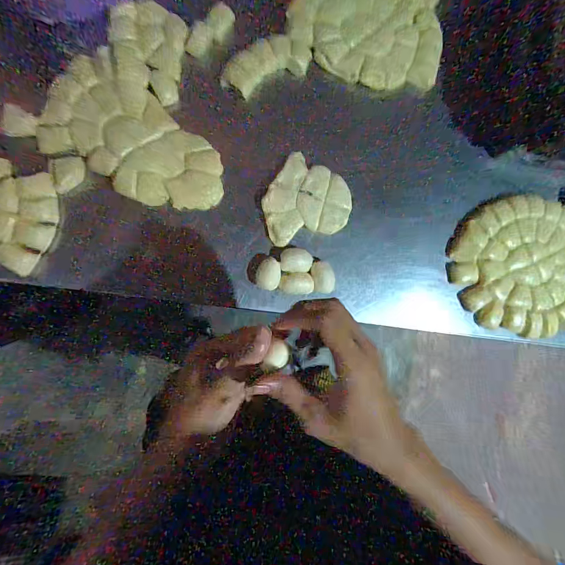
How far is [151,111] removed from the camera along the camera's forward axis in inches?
18.43

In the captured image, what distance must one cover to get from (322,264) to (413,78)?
12.97 inches

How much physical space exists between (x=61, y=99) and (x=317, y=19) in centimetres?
36.9

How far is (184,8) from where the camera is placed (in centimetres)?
48.0

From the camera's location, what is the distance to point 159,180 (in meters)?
0.466

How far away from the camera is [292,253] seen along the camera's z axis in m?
0.487

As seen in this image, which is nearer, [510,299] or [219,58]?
[219,58]

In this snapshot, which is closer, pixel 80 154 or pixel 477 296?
pixel 80 154

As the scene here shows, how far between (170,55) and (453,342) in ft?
1.954

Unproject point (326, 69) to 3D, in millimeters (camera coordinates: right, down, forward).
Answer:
(65, -314, 510)

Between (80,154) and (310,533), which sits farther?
(80,154)

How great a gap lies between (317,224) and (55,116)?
367 millimetres

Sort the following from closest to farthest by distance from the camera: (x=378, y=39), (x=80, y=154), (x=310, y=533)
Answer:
(x=310, y=533), (x=80, y=154), (x=378, y=39)

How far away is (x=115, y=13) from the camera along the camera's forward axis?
1.517 ft

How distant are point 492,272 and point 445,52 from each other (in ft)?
1.137

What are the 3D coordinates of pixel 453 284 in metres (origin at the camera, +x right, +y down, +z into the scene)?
(0.267, 0.003, 0.541)

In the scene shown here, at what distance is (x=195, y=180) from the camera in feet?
1.571

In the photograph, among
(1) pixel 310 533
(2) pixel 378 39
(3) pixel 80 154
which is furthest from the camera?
(2) pixel 378 39

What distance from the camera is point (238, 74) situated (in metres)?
0.493

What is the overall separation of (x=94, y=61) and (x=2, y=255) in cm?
27.7

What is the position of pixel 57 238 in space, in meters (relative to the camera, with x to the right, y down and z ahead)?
(-0.293, -0.058, 0.451)

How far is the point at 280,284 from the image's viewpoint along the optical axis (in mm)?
486

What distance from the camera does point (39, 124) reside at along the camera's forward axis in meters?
0.436
